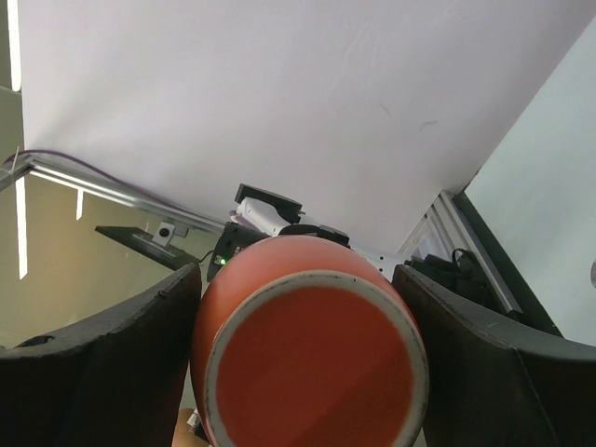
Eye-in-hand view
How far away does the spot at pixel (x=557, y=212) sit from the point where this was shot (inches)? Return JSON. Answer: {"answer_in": 20.3}
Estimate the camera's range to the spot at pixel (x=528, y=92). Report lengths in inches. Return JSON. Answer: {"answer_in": 27.6}
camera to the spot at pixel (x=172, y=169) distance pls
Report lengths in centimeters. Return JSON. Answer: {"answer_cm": 85.2}
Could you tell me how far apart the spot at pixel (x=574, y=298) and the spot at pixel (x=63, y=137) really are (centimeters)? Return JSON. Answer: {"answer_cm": 100.0}
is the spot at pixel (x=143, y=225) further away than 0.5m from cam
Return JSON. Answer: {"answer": true}
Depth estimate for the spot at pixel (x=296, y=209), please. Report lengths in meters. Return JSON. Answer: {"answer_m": 0.566}
